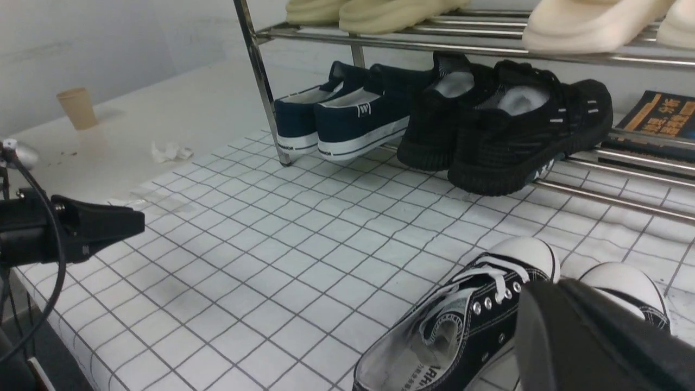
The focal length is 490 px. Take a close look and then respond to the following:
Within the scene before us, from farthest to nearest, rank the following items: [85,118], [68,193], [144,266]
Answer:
1. [85,118]
2. [68,193]
3. [144,266]

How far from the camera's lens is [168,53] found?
1.723 m

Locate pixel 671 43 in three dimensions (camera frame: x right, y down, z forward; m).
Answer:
(0.262, -0.135, 0.412)

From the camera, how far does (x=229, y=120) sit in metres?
1.069

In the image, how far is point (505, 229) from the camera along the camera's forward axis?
60.0 centimetres

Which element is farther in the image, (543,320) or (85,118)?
(85,118)

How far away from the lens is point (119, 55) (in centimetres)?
159.4

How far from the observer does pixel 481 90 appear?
57.0 cm

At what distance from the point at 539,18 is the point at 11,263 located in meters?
0.510

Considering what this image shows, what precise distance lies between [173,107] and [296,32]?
1.993ft

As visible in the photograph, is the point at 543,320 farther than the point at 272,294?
No

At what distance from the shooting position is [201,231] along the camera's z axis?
0.701 meters

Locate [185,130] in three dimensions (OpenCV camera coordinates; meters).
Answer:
(-0.368, -0.158, 1.055)

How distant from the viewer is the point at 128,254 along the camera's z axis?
676mm

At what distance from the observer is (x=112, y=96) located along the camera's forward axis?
1599 mm

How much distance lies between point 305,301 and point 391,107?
0.293 m

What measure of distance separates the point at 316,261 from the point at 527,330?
1.693ft

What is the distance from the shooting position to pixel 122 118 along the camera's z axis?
1190mm

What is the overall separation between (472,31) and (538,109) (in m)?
0.128

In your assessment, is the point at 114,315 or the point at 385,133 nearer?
the point at 114,315

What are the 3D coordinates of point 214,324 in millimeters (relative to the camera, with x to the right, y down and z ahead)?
(-155, 130, 534)

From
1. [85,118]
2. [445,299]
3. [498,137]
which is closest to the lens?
[445,299]

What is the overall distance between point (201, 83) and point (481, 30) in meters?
0.969
